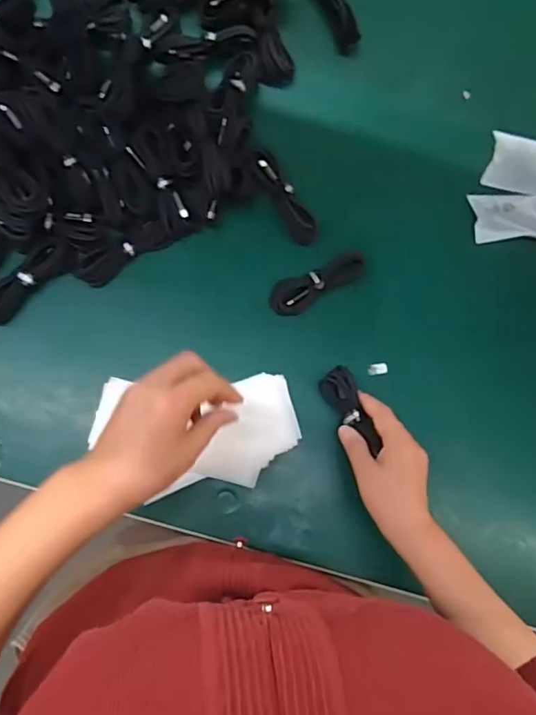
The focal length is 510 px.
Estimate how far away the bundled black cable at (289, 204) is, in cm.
54.6
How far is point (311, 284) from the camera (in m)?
0.534
